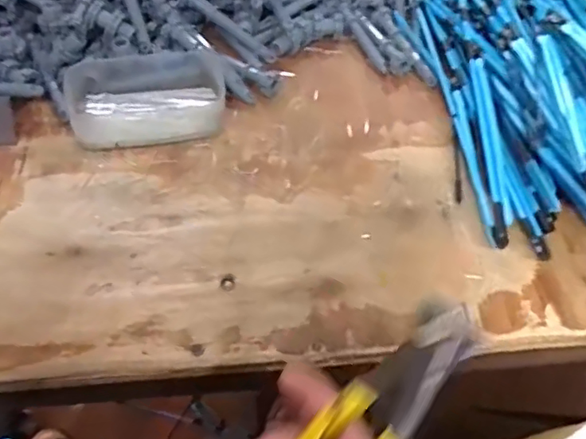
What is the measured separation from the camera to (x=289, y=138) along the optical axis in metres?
0.49

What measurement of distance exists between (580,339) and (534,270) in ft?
0.18

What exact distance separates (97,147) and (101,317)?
0.15 meters

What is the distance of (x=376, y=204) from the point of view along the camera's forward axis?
455mm

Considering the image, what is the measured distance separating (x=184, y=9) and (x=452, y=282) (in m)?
0.33

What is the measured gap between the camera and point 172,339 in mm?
381

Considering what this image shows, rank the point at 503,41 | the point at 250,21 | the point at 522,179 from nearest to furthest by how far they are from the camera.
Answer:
the point at 522,179, the point at 503,41, the point at 250,21

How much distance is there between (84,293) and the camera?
39.2 cm

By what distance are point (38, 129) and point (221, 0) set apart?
0.663 ft

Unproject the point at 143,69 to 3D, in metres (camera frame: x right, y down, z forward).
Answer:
(-0.131, -0.132, 0.523)

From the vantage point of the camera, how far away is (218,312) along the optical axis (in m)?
0.39

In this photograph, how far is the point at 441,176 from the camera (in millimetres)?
476

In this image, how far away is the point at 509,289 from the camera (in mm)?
411

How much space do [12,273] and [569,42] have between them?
0.44m

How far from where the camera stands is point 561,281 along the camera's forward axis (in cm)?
41.8

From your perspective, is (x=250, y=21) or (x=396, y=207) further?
(x=250, y=21)

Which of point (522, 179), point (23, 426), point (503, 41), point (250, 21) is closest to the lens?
point (522, 179)

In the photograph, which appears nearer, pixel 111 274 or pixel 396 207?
pixel 111 274

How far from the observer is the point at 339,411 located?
27.6cm

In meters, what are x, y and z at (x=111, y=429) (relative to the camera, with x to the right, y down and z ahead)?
(-0.347, 0.404, 1.141)

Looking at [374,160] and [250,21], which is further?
[250,21]

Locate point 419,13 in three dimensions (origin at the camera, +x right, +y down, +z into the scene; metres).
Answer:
(0.118, -0.194, 0.558)

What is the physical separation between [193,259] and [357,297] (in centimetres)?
11.8
